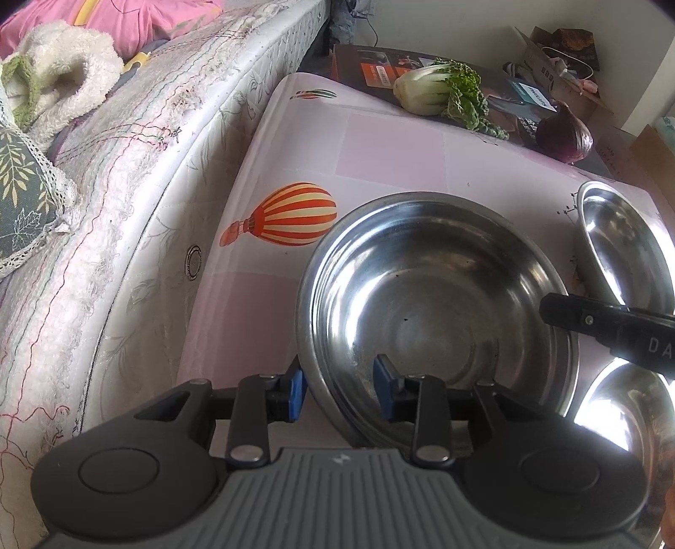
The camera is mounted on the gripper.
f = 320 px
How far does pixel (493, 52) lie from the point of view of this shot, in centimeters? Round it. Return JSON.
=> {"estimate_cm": 115}
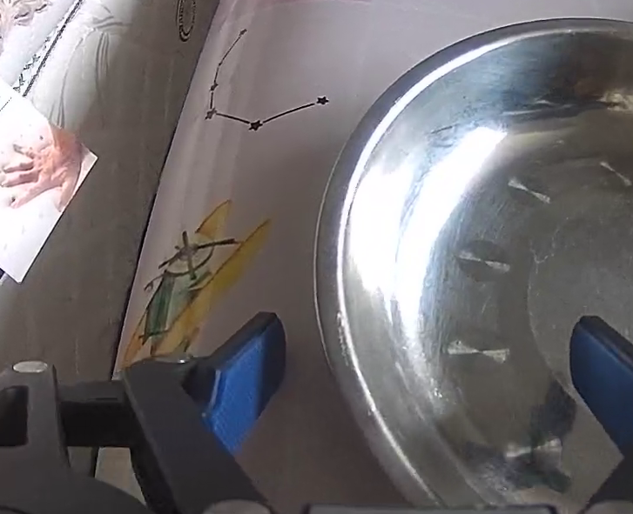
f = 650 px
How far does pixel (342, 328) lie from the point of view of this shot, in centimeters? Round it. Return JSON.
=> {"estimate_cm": 14}
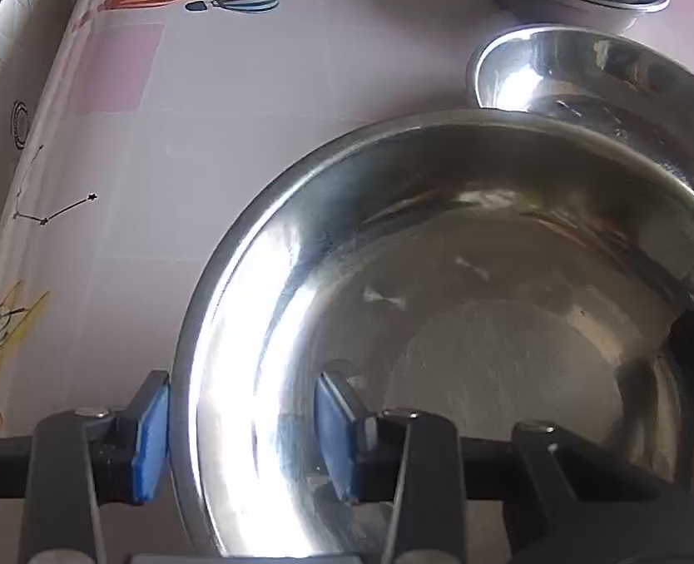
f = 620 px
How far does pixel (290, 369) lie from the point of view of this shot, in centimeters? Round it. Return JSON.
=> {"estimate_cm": 17}
